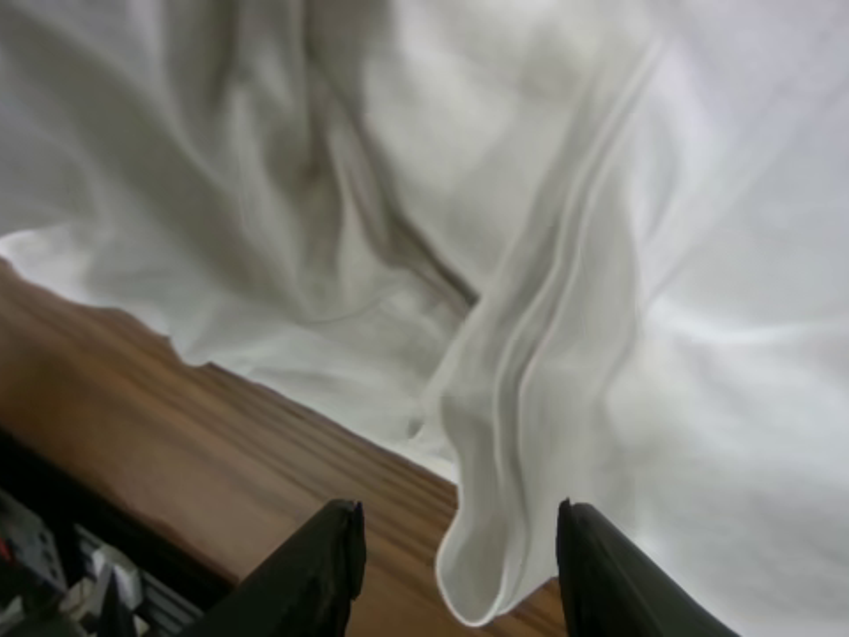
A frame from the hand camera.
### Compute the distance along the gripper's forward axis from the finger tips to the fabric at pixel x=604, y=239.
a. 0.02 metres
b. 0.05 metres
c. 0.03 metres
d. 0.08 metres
b

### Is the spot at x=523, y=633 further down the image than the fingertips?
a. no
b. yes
b

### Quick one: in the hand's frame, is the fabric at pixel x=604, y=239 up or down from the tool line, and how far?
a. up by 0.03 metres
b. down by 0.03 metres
a

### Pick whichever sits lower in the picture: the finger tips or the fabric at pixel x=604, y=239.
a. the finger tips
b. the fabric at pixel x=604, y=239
a

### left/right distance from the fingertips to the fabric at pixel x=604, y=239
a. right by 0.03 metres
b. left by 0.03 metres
a

